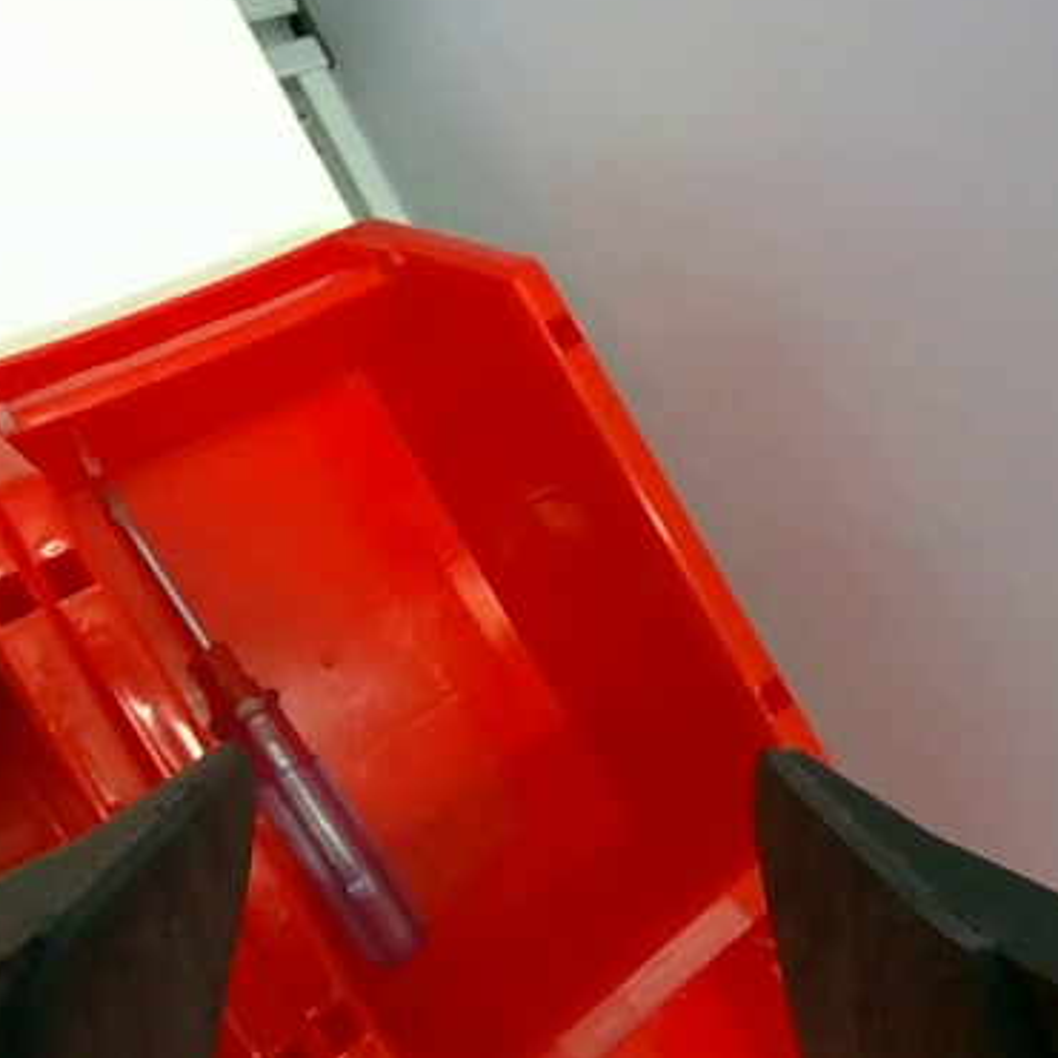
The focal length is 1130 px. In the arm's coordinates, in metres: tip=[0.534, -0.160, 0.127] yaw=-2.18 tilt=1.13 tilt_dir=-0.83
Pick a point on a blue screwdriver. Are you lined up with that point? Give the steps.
Blue screwdriver: at (293, 810)
Where the gripper would land if lowered vertically: (284, 822)
Gap right in the picture: about 0.003 m
Gap up in the picture: about 0.003 m
Picture right, in the arm's axes = (cos(yaw), sin(yaw)) = (cos(-2.18), sin(-2.18)) = (-0.572, -0.820)
Picture up, in the arm's axes = (-sin(yaw), cos(yaw)) = (0.820, -0.572)
Move = gap right * picture right + gap up * picture up = 0.003 * (-0.572, -0.820) + 0.003 * (0.820, -0.572) = (0.001, -0.004) m
Goal = tip + move = (0.534, -0.160) + (0.001, -0.004) = (0.535, -0.164) m
Distance to move = sqrt(0.001^2 + (-0.004)^2) = 0.004 m
Lined up (within 0.02 m)? 0.004 < 0.02, so yes
